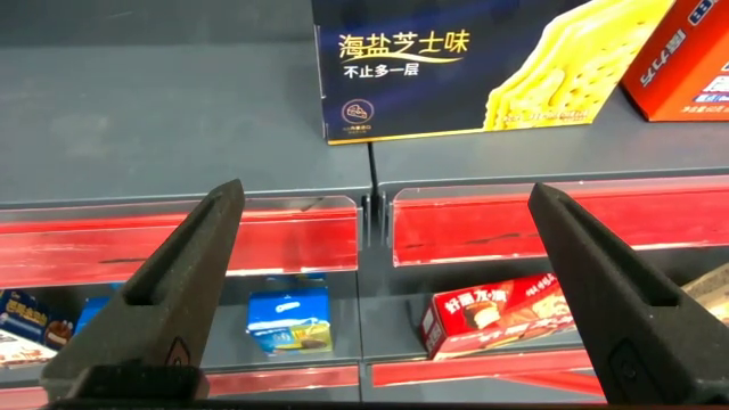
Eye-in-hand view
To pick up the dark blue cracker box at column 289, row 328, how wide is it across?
3.7 inches
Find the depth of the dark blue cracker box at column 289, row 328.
17.2 inches
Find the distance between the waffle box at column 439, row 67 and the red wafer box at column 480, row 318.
13.6 inches
